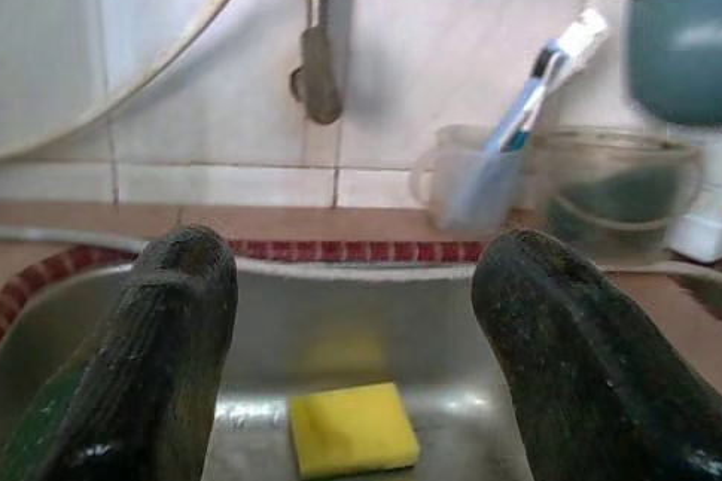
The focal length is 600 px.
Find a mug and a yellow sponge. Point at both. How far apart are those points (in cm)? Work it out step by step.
Mug: at (474, 186), depth ~ 46.9 cm
Yellow sponge: at (347, 429), depth ~ 46.7 cm
Offset across the image ~ 21.6 cm
Depth offset = 46.9 - 46.7 = 0.2 cm
Straight-line distance = sqrt(offset across the image**2 + depth offset**2) = sqrt(21.6**2 + 0.2**2) = 21.6 cm
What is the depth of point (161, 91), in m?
0.477
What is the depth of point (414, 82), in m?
0.494
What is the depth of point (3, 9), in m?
0.440
